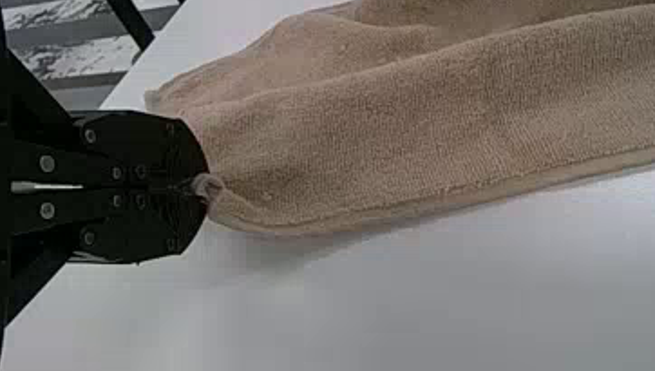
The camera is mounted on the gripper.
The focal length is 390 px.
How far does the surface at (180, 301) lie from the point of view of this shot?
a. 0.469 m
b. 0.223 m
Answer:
b
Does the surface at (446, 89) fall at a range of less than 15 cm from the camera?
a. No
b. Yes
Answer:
a
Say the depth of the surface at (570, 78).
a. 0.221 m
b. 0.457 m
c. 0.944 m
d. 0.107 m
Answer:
a
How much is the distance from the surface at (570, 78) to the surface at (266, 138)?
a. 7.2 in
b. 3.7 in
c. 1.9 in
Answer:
a
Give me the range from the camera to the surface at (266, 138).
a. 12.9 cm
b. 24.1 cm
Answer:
b
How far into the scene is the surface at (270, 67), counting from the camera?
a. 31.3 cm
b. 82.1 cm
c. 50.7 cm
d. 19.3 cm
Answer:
a
